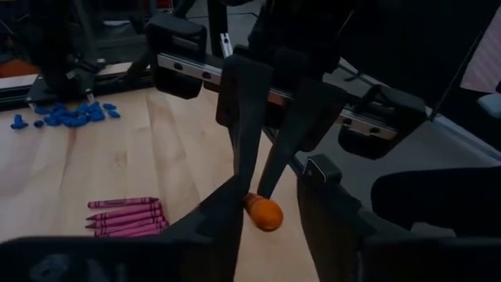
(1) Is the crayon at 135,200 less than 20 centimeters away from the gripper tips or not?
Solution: No.
